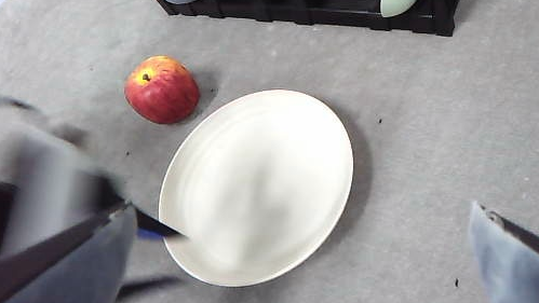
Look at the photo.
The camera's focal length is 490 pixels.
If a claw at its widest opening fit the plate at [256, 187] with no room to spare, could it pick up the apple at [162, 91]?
Yes
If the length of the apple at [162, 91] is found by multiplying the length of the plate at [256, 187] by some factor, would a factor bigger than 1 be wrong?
Yes
